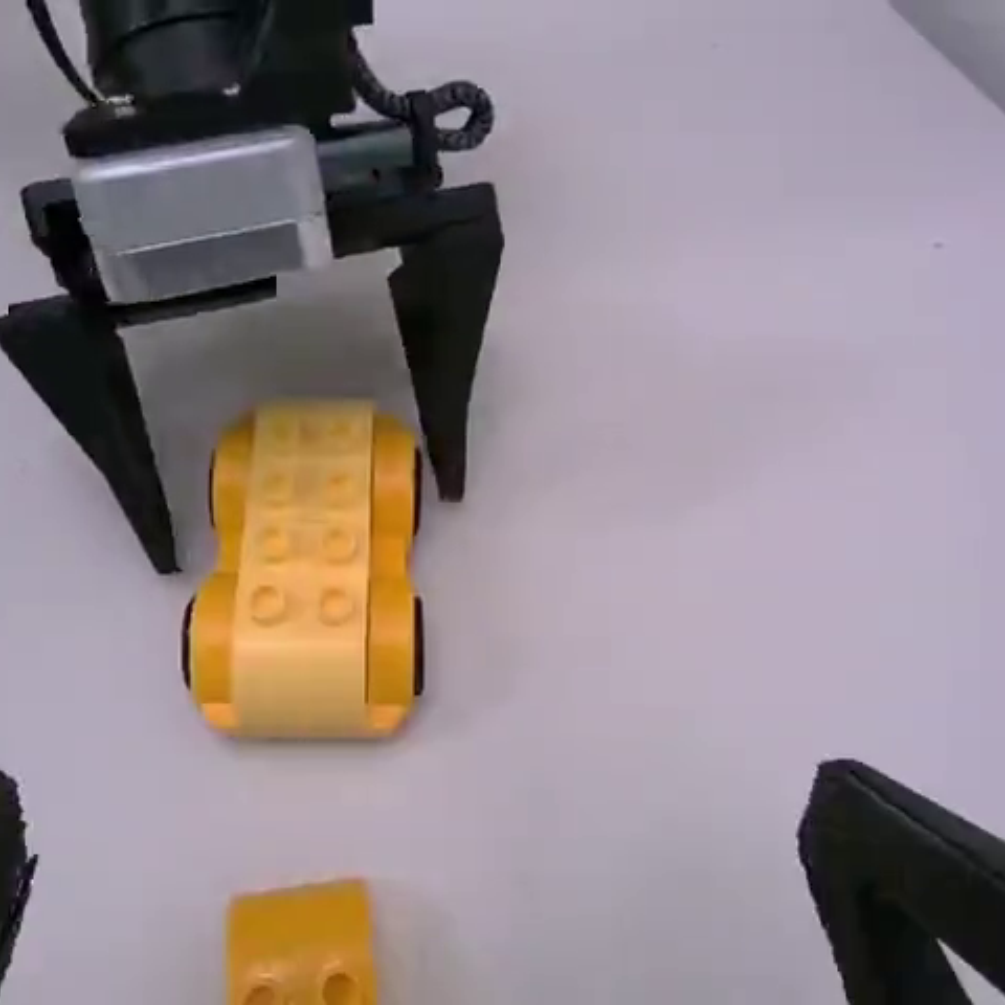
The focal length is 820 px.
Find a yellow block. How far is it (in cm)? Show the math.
Position in the image: (300, 945)
Endpoints: (227, 942), (373, 942)
Size in pixels = 373 - 227 = 146 px
Real size ≈ 3.2 cm
Distance from the camera = focal length · real size / size in pixels = 820 · 3.2 / 146 = 18.0 cm
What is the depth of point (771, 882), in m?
0.21
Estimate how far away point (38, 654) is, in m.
0.23
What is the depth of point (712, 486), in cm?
26.6
